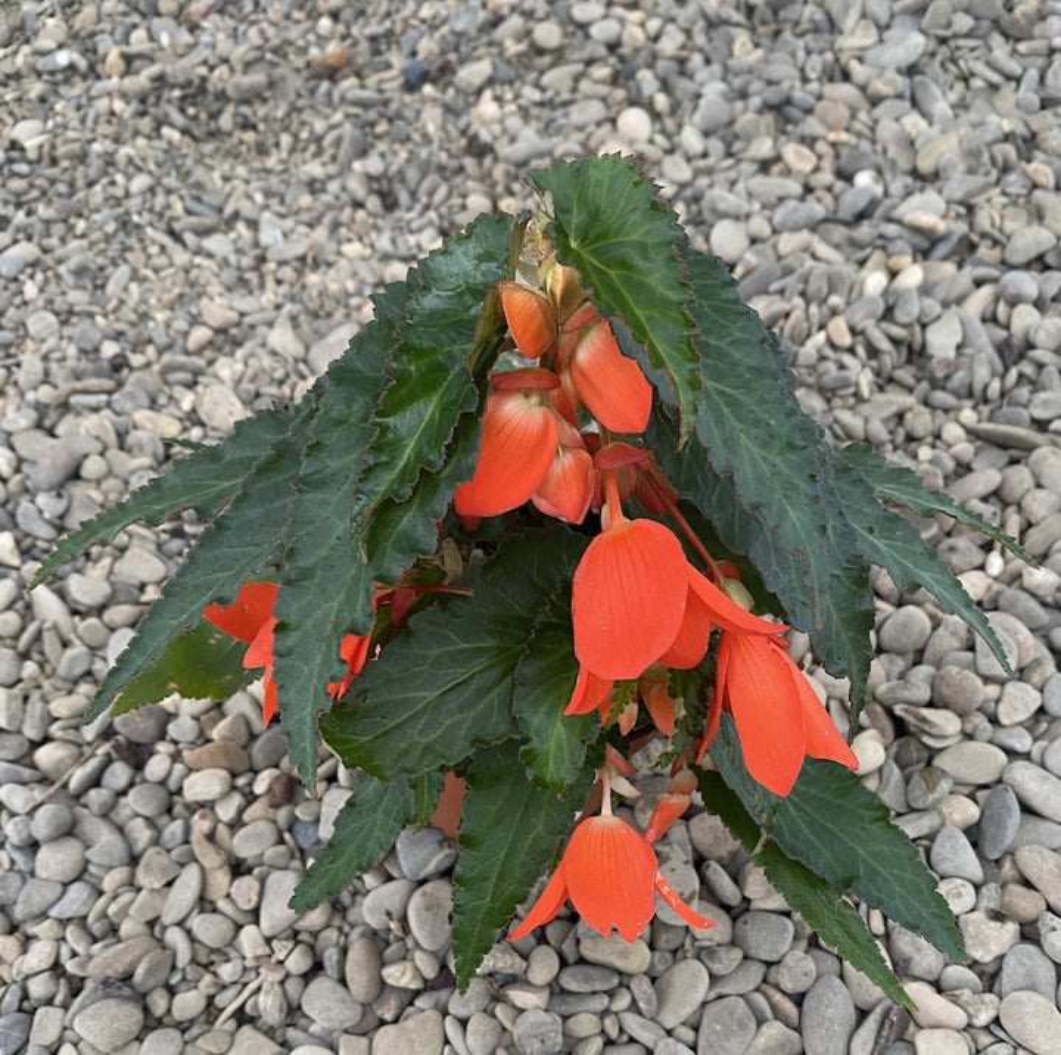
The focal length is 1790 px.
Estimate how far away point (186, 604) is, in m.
0.54
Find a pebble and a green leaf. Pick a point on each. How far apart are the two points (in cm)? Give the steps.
Pebble: at (109, 1023), depth ≈ 66.5 cm
Green leaf: at (326, 535), depth ≈ 49.2 cm
Gap in the image plane ≈ 20.7 cm
Depth gap = 66.5 - 49.2 = 17.3 cm
Straight-line distance = sqrt(gap in the image plane^2 + depth gap^2) = sqrt(20.7^2 + 17.3^2) = 27.0 cm
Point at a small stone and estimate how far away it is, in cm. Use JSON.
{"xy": [681, 992], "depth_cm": 66.3}
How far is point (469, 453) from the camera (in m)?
0.48
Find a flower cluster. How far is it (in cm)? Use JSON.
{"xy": [612, 594], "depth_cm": 48.1}
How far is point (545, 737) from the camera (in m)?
0.55
